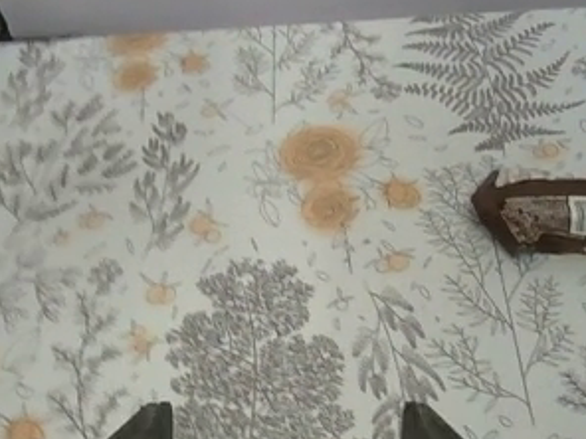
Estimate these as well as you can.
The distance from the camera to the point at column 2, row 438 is 0.344 metres.
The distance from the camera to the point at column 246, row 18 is 0.569 metres.
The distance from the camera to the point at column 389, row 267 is 0.382 metres.
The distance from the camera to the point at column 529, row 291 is 0.362 metres.
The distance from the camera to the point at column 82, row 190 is 0.443 metres.
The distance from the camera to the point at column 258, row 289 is 0.382 metres.
